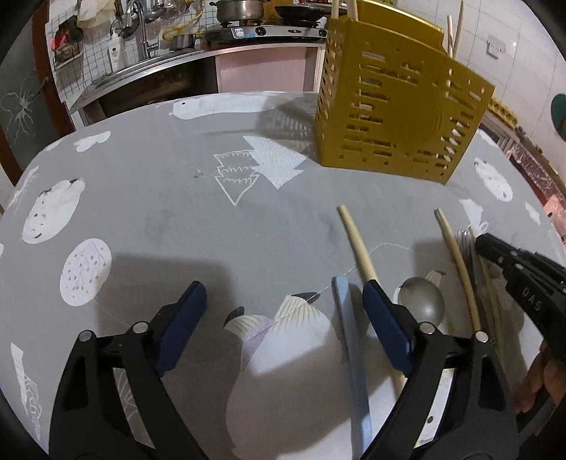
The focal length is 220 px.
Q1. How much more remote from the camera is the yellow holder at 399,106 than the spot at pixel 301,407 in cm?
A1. Something like 5.4 centimeters.

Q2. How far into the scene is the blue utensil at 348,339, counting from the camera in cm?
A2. About 10.4 centimeters from the camera.

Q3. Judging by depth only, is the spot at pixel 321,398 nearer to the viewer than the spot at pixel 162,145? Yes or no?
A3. yes

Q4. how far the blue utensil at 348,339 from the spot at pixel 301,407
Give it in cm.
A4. Straight line: 4.5 centimeters.

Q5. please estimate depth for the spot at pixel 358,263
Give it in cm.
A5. 13.3 centimeters from the camera.

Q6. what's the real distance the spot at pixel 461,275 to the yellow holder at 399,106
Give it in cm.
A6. 14.1 centimeters

